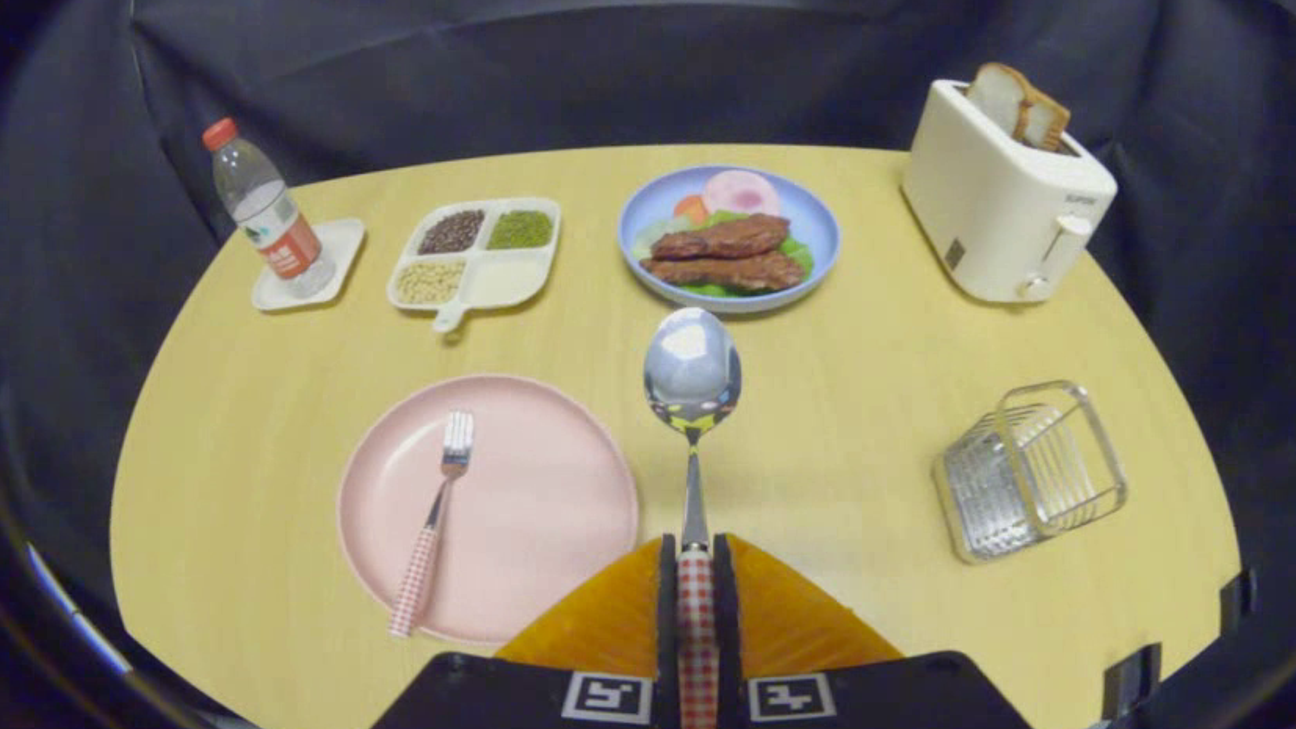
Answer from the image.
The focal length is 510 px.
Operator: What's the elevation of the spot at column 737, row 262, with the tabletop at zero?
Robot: 32 millimeters
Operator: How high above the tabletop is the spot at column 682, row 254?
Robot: 32 millimeters
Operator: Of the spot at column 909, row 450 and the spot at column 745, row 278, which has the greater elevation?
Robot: the spot at column 745, row 278
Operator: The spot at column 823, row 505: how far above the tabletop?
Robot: 0 millimeters
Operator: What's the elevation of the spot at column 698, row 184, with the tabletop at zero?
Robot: 20 millimeters
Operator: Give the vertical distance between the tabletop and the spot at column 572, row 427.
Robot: 15 millimeters
